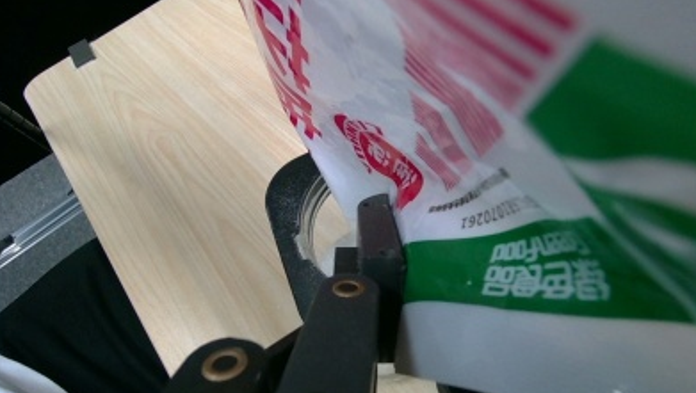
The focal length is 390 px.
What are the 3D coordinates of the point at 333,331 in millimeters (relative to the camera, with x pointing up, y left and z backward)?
(-22, 2, -63)

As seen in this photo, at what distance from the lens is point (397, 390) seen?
0.572ft

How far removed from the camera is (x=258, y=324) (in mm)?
209

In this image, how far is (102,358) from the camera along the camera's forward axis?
30.5 cm

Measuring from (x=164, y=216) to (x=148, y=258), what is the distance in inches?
1.23

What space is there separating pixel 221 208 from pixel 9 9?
0.933 meters

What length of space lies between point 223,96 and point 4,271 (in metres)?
1.277

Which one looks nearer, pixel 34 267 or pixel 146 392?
pixel 146 392

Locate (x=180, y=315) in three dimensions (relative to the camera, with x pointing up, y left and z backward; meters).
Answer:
(-0.069, 0.096, -0.223)

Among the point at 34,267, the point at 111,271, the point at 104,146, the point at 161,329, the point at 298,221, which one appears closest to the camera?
the point at 298,221

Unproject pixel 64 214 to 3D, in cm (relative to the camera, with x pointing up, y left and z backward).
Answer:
(-5.7, 89.7, -123.5)

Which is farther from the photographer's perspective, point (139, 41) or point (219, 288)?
point (139, 41)

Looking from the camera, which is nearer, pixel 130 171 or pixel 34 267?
pixel 130 171

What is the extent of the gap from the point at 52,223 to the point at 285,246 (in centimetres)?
142.4

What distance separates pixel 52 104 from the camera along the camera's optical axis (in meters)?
0.373

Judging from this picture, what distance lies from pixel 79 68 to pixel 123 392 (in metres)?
0.314

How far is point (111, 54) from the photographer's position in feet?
1.305

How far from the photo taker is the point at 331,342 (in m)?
0.061

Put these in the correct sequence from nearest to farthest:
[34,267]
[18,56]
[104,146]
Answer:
[104,146] → [18,56] → [34,267]

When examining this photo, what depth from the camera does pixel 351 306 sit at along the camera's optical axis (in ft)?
0.228

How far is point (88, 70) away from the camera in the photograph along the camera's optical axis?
392 millimetres

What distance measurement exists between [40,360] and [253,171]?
223 mm

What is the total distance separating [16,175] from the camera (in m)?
1.391
